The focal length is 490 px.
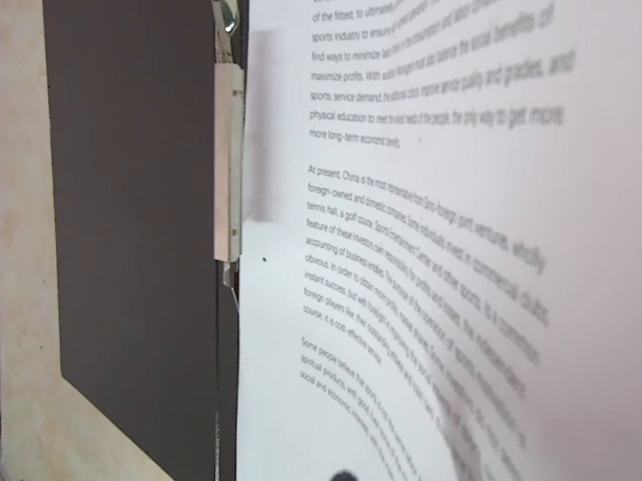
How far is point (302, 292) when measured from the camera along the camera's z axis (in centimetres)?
20.1

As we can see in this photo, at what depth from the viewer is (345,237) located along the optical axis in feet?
0.587

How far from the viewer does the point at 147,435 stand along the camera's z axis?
0.341 m

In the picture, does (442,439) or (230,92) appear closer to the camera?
(442,439)

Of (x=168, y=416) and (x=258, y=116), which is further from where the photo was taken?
(x=168, y=416)

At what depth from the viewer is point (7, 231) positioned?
1.833ft

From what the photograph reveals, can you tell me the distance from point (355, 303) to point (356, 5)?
0.314ft

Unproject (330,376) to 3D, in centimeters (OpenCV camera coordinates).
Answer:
(0.6, 4.8, 19.4)

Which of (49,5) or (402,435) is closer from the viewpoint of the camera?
(402,435)

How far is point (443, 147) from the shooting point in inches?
5.45

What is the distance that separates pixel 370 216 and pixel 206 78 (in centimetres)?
12.4

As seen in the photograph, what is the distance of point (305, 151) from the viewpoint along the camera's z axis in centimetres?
19.0

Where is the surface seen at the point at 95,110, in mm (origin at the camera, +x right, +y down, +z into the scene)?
(-136, -79, 357)

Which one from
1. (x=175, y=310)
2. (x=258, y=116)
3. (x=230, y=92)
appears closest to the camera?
(x=230, y=92)

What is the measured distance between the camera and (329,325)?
19.1 cm

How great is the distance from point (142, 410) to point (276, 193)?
0.647 feet

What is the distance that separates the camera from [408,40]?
14.7 centimetres

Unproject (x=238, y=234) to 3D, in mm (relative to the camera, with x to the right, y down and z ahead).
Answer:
(-29, -3, 202)

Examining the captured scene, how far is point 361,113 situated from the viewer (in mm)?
166

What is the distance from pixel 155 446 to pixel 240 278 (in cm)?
14.9

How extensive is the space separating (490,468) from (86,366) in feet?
1.141

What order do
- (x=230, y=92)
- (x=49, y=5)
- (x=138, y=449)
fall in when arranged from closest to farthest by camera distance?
1. (x=230, y=92)
2. (x=138, y=449)
3. (x=49, y=5)

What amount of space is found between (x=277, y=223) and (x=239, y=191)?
0.019m
